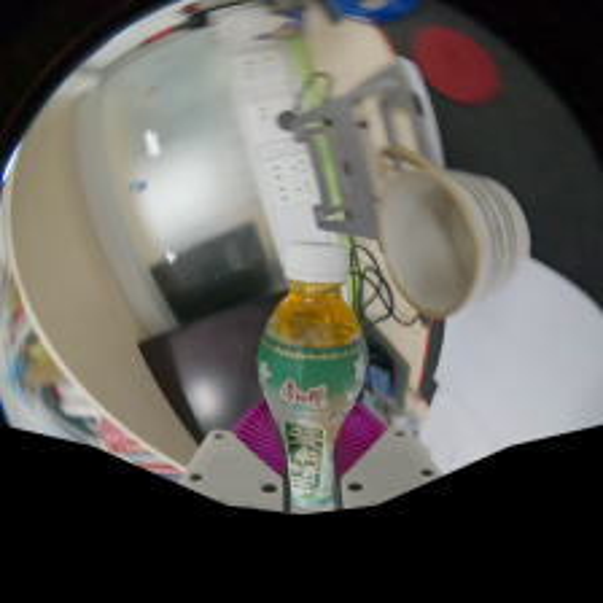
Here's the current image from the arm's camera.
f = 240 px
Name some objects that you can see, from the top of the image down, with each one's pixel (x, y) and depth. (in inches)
1. gray metal bracket: [351, 184], 10.0 in
2. white ceramic mug: [448, 238], 6.4 in
3. black cable: [383, 289], 15.2 in
4. black monitor: [205, 370], 15.7 in

